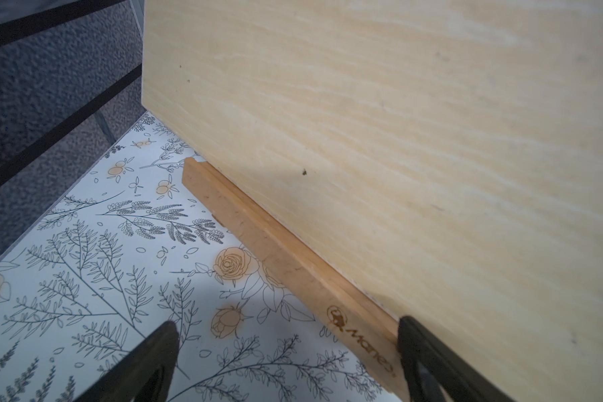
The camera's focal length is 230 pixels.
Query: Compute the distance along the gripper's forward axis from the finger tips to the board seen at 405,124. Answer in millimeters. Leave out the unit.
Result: 30
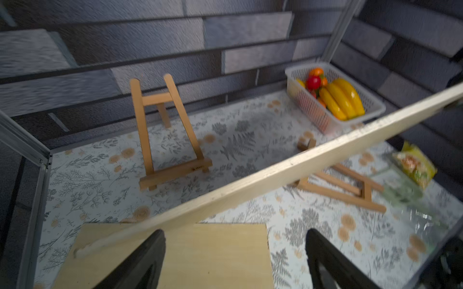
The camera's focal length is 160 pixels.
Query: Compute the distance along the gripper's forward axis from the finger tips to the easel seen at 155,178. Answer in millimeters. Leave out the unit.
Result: 276
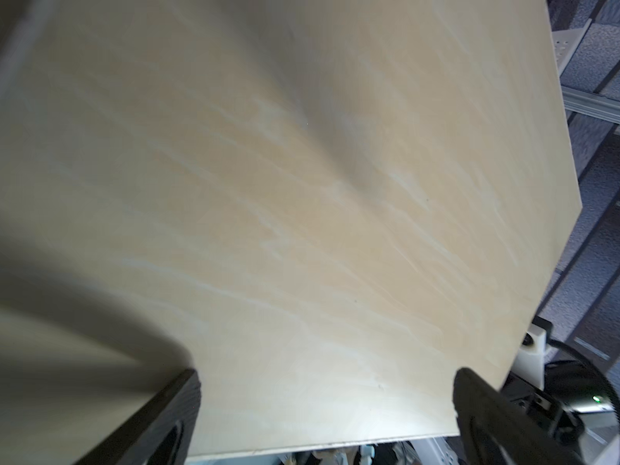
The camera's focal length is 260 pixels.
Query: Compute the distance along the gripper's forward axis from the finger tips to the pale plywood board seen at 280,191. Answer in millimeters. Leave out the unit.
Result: 33
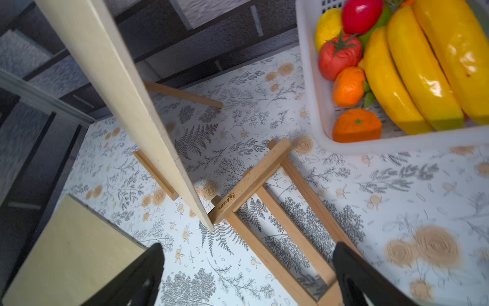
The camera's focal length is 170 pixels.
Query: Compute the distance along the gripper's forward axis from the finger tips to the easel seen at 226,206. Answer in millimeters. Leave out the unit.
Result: 163
